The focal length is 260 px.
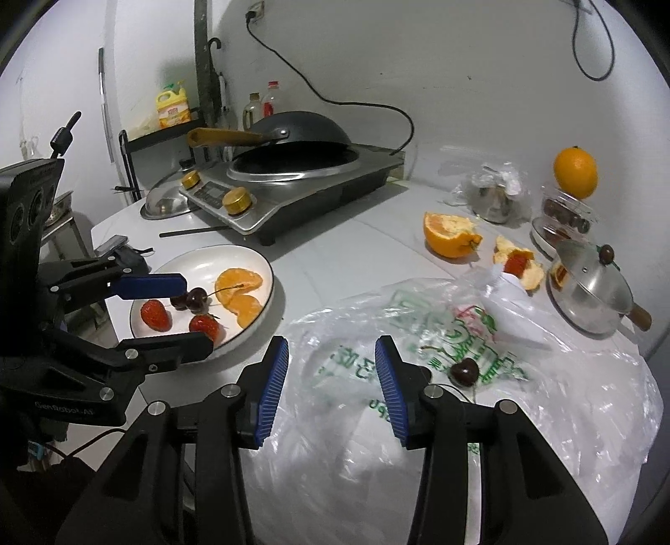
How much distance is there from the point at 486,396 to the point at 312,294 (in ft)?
0.73

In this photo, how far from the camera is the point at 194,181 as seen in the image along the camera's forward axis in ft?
1.46

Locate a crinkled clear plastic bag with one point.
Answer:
(565,403)

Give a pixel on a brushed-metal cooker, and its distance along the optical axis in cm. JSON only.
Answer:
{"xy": [318, 185], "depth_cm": 36.9}

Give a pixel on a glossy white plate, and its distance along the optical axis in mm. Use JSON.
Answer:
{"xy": [256, 257], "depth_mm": 311}

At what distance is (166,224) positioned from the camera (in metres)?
0.48

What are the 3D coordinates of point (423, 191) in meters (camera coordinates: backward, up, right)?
(-0.571, 0.198, 0.219)

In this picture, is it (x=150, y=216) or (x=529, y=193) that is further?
(x=150, y=216)

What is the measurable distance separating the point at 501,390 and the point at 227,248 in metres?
0.37

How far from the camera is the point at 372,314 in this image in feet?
0.80

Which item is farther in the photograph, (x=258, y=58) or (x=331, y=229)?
(x=258, y=58)

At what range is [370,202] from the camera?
0.51 metres

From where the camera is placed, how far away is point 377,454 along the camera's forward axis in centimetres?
16.2

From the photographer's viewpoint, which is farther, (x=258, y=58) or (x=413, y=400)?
(x=258, y=58)

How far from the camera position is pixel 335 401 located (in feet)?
0.65

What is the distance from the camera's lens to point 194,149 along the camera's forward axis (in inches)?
40.51

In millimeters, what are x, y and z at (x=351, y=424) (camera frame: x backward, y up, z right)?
(-183, -122, 16)

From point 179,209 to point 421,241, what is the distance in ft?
1.81

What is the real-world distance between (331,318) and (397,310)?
6.4cm

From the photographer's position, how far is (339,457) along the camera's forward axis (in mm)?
161
